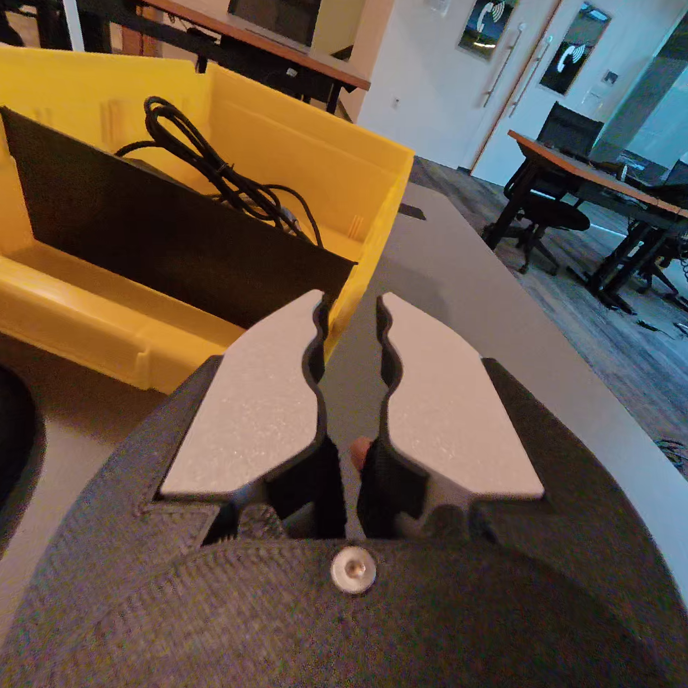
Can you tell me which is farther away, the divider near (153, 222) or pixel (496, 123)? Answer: pixel (496, 123)
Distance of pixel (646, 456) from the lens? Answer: ~0.276 metres
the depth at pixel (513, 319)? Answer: ~0.376 metres
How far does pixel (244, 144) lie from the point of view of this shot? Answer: ~0.351 metres
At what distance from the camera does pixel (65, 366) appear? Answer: ~0.178 metres
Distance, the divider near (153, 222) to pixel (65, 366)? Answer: ~0.084 metres
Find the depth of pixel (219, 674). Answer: ~0.044 metres
